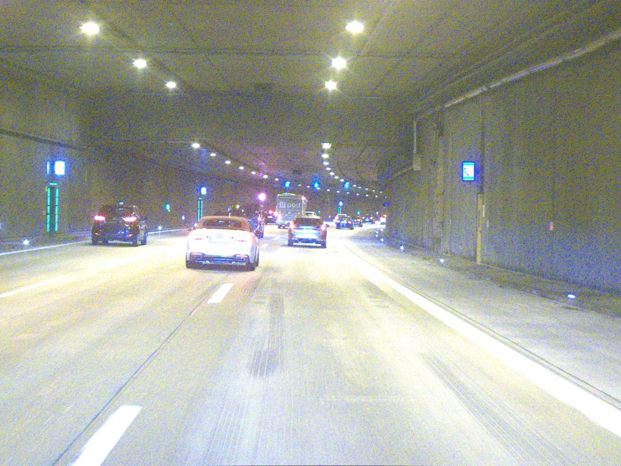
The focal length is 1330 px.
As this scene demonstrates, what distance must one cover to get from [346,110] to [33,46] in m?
25.8

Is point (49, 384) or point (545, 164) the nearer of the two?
point (49, 384)

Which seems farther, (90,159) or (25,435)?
(90,159)

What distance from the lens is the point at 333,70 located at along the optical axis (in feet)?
165

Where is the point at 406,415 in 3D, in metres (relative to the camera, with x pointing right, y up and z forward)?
(0.74, -1.38, 10.14)

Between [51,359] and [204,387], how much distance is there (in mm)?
2637

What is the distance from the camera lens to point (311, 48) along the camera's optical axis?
135ft

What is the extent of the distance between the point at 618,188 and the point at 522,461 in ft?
59.5

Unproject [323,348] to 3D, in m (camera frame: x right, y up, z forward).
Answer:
(0.14, -1.31, 15.13)

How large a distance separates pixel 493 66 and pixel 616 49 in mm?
13441

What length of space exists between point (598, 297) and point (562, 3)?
7.70m

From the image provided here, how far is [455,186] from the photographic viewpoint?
53.5 m

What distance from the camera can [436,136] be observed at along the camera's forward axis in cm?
6201

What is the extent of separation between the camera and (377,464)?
807cm

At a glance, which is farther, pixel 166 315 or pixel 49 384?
pixel 166 315

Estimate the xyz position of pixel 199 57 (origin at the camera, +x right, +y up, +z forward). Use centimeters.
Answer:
(-379, 596, 4543)

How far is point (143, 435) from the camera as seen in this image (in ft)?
29.8

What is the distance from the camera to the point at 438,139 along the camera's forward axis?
6126cm

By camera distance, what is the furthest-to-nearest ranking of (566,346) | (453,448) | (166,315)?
(166,315) → (566,346) → (453,448)

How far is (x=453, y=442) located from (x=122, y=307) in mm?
11983

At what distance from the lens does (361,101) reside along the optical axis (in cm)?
6535

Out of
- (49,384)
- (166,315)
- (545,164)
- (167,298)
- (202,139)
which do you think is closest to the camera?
(49,384)

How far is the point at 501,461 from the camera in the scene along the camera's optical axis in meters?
8.18
